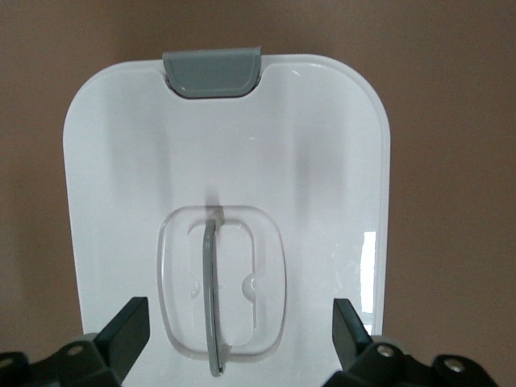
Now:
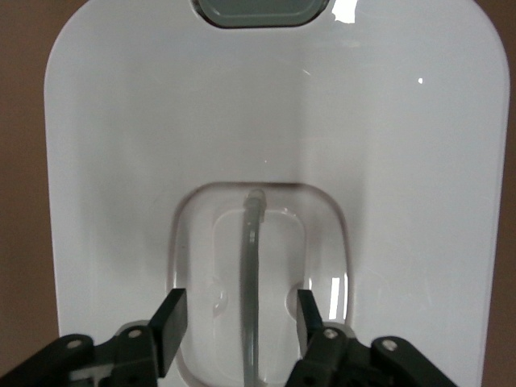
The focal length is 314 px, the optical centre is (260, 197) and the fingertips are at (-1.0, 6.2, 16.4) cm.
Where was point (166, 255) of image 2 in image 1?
[155, 258]
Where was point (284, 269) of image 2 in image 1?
[239, 265]
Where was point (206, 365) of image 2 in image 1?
[188, 334]
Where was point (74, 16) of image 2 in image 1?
[84, 87]
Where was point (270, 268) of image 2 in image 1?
[229, 265]
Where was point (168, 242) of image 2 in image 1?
[156, 248]
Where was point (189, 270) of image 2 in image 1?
[172, 268]
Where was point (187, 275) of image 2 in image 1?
[171, 271]
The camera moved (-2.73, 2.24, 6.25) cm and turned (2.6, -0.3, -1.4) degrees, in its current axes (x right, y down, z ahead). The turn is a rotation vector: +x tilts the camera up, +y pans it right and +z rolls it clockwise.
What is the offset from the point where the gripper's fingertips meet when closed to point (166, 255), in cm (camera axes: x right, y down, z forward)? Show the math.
Match in image 1: (155, 258)
Lens distortion: small, but the parallax is too slight for a reliable depth
Depth ≈ 16.7 cm
Right of the camera = (x − centre x) × depth / focal length = (166 − 260) × 16.7 / 314 = -5.0 cm
Down from the camera = (y − centre y) × depth / focal length = (255 − 197) × 16.7 / 314 = 3.1 cm
From the fingertips = (right, down, depth) − fingertips = (-5.0, 3.1, 16.7) − (-1.0, 6.2, 16.4) = (-4.0, -3.1, 0.3) cm
Between the fingers? no
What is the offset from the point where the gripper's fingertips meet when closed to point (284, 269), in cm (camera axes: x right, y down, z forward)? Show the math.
Match in image 1: (239, 265)
Lens distortion: small
Without the rotation = (239, 265) rotated by (-2.6, 0.3, 1.4) degrees = (239, 280)
Parallax in x = 239 − 284 = -45 px
Pixels from centre = 239 − 260 = -21 px
Depth = (focal length × move right − pixels from centre × move ahead) / parallax = (314 × (-2.73) − (-21) × 6.25) / (-45) = (-857.22 − (-131.25)) / (-45) = -725.97 / (-45) = 16.1 cm
Right of the camera = (x − centre x) × depth / focal length = (284 − 260) × 16.1 / 314 = 1.2 cm
Down from the camera = (y − centre y) × depth / focal length = (269 − 197) × 16.1 / 314 = 3.7 cm
From the fingertips = (right, down, depth) − fingertips = (1.2, 3.7, 16.1) − (-1.0, 6.2, 16.4) = (2.2, -2.5, -0.3) cm
Between the fingers? no
